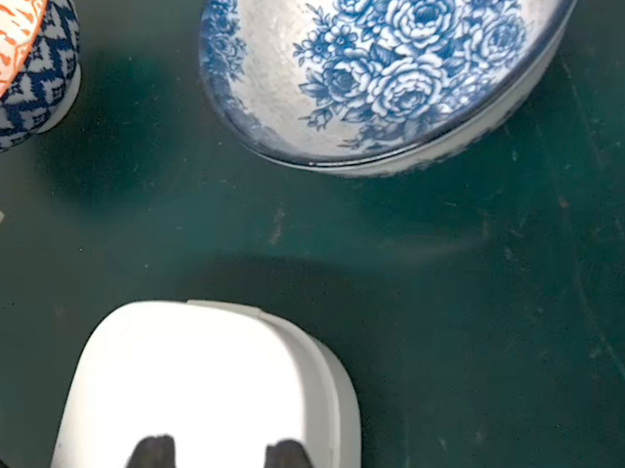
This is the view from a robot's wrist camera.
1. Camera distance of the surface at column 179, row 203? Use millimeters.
249 millimeters from the camera.
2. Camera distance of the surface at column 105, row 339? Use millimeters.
193 millimeters from the camera.
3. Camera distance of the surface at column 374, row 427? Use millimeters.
192 millimeters from the camera.
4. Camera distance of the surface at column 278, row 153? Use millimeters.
177 millimeters from the camera.
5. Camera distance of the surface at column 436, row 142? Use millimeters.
166 millimeters from the camera.
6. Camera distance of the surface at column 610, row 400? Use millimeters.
173 millimeters from the camera.
